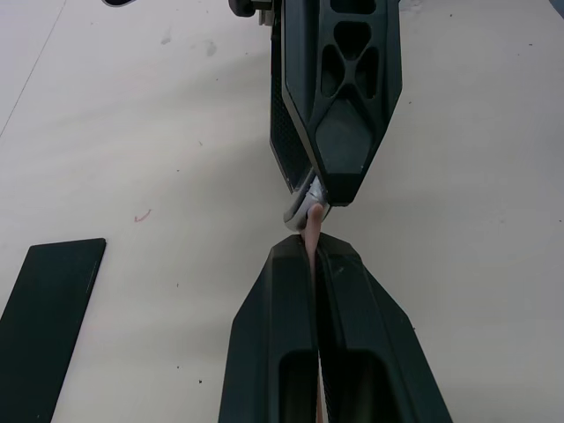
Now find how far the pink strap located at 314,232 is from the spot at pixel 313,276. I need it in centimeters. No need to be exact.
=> 1 centimeter.
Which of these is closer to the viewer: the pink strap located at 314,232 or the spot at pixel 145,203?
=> The pink strap located at 314,232.
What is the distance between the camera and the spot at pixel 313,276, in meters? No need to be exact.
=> 0.08 meters.
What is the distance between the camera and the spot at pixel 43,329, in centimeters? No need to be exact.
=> 18 centimeters.
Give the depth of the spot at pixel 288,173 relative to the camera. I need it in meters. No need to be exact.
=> 0.12 meters.
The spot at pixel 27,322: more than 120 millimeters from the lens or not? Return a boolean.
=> True
